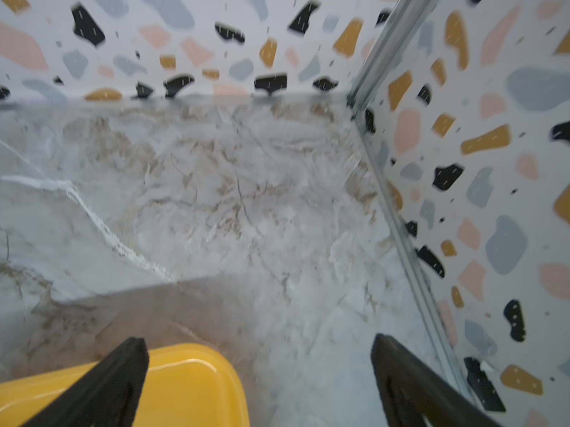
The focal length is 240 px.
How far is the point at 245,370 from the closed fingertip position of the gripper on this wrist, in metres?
0.186

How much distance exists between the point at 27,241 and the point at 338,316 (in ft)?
1.175

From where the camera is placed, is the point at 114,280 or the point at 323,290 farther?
the point at 323,290

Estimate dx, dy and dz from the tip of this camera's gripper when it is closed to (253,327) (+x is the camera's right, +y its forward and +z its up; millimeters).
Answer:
(-27, 168, -67)

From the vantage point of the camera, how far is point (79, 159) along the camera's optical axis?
280 mm

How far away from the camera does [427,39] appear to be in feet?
1.137

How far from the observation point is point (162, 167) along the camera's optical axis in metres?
0.304

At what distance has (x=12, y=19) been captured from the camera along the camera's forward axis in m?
0.235

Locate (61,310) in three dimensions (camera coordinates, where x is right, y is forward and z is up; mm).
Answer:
(-226, 220, -92)

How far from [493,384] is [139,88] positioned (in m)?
0.603

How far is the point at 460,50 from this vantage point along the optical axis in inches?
12.27

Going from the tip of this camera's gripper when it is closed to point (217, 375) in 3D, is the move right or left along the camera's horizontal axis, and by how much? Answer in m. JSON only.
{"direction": "left", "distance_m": 0.058}

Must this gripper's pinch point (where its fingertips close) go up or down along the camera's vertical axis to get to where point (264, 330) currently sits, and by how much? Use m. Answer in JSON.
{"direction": "down", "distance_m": 0.071}

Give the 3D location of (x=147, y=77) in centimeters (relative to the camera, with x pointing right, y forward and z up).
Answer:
(-20.4, 33.4, 18.7)

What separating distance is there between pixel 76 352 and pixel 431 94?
50.6 centimetres

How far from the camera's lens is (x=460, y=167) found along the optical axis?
328 mm

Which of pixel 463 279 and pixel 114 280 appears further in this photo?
pixel 463 279

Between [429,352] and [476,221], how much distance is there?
15.8 centimetres

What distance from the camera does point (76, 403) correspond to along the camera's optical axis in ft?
0.187

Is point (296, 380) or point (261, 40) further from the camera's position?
point (261, 40)

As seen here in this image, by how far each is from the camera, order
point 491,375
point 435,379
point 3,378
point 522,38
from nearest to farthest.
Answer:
point 435,379 < point 3,378 < point 522,38 < point 491,375

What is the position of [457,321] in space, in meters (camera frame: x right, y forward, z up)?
(0.232, 0.355, -0.138)

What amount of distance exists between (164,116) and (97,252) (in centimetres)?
19.6

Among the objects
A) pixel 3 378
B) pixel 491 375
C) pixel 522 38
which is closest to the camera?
pixel 3 378

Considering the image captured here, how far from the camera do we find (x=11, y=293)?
0.703ft

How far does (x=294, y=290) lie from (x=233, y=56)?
317 millimetres

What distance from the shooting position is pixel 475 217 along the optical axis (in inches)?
12.58
